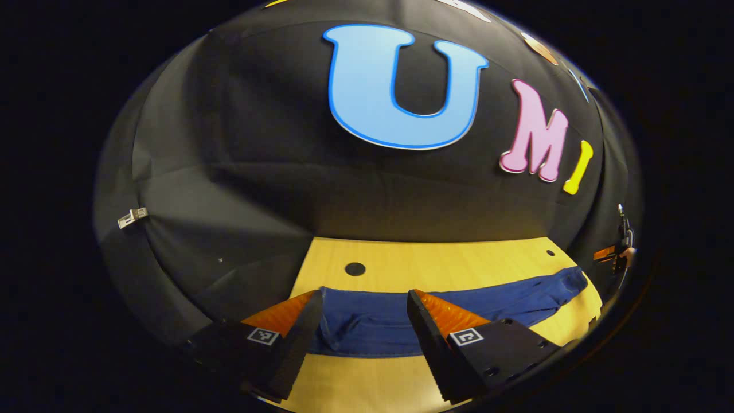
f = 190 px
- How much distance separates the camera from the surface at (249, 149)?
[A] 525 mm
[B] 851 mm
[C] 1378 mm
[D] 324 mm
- [D] 324 mm
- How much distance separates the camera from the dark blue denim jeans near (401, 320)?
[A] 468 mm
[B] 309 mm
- [B] 309 mm
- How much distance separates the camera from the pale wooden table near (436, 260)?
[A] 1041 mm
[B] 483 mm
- [B] 483 mm
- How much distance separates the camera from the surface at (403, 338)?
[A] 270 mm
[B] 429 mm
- [A] 270 mm
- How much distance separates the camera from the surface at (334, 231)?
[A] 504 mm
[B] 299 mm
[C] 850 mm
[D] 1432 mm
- [A] 504 mm
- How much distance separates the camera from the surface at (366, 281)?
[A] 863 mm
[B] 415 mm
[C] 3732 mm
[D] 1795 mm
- [B] 415 mm
